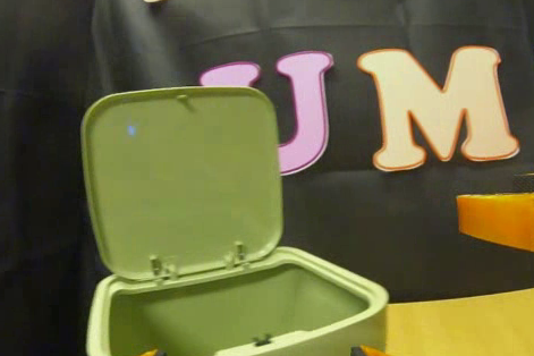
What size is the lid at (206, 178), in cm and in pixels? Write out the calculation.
Actual span ≈ 19.1 cm
Edge pixels: (86, 190), (279, 172)
Apparent span = √((279 - 86)² + (190 - 172)²) = 194 px
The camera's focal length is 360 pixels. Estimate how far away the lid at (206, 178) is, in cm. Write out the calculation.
Depth = focal length × actual span / apparent span = 360 × 19.1 / 194 = 35.4 cm
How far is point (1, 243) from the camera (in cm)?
56.0
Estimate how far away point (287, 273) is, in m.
0.388
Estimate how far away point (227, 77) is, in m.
0.773
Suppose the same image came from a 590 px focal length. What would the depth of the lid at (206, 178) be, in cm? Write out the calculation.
Depth = focal length × actual span / apparent span = 590 × 19.1 / 194 = 58.1 cm
